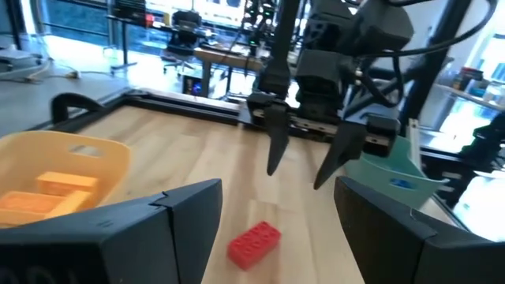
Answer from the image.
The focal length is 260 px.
Input: Estimate the physical length of the red block near x=256, y=241 from the picture. No need to be exact. Use a full sentence.
Output: The object referred to as the red block near x=256, y=241 is roughly 7 centimeters long.
Input: How wide does the hand have to open to take the red block near x=256, y=241? No need to be exact. Use a full sentence.
Output: The red block near x=256, y=241 is roughly 4 centimeters across.
